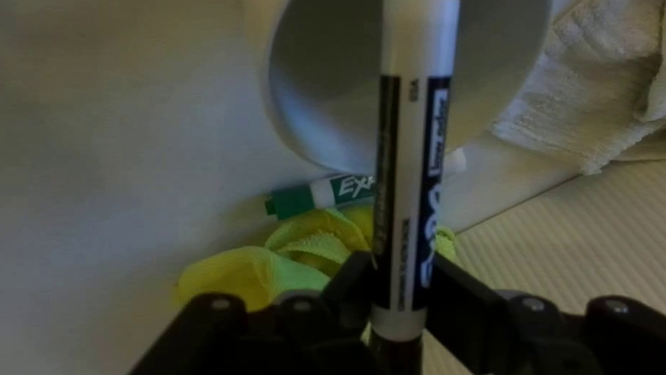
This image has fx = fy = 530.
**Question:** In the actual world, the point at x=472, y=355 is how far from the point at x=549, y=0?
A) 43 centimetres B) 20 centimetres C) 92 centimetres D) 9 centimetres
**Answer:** D

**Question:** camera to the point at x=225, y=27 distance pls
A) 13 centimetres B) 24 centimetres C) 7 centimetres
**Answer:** B

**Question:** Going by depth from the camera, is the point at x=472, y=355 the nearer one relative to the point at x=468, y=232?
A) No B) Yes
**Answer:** B

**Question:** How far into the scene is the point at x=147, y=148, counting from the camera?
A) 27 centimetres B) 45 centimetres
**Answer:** A

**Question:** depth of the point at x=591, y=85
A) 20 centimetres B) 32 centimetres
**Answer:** B

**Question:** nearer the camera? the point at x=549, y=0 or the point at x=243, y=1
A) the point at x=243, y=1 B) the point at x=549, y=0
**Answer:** B

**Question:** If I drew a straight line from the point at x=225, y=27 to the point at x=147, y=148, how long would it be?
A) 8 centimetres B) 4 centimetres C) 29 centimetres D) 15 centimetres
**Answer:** A

